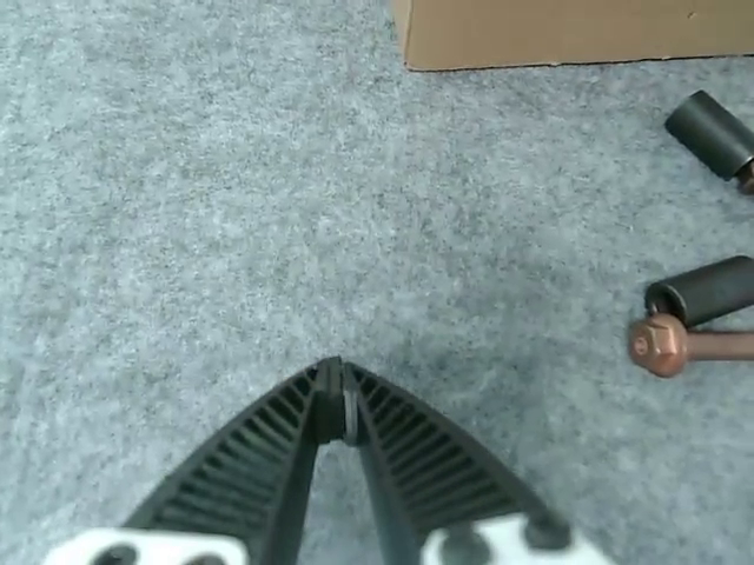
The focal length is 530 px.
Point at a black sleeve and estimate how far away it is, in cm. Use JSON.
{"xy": [707, 290], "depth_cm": 17.4}
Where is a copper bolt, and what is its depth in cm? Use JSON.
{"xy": [674, 345], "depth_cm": 16.5}
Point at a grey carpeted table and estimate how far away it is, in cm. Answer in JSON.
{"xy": [177, 177], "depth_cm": 19.9}
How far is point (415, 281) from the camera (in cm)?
18.7
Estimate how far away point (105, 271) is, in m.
0.181
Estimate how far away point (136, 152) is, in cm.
20.3
